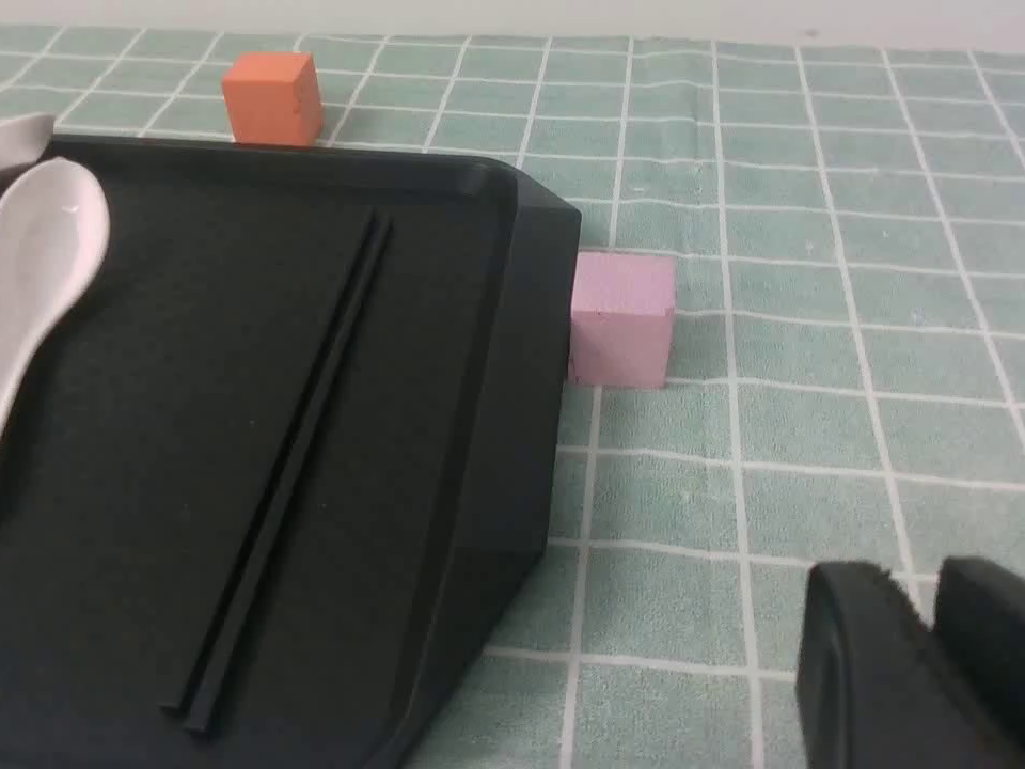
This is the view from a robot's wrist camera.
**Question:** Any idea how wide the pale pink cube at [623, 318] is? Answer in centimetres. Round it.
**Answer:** Close to 3 centimetres.

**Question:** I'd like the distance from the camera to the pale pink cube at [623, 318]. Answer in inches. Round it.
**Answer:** The depth is 12 inches.

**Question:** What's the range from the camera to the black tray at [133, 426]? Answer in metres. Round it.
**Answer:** 0.32 metres.

